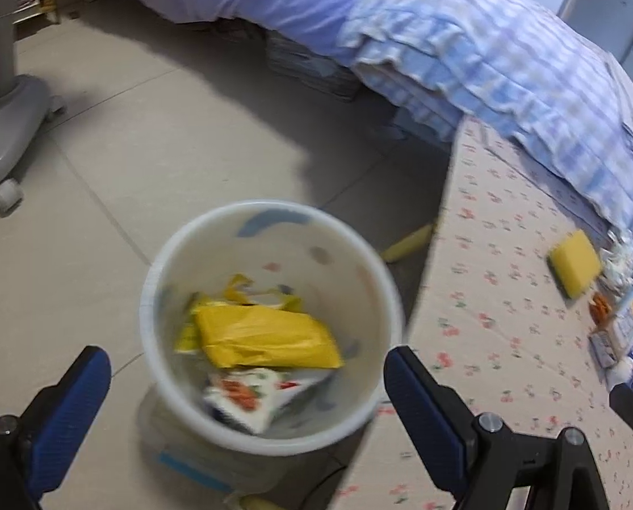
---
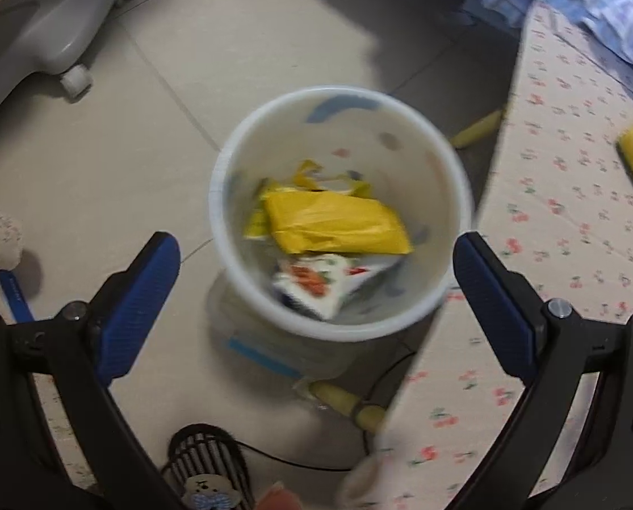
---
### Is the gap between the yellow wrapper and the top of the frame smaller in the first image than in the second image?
no

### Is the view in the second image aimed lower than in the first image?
yes

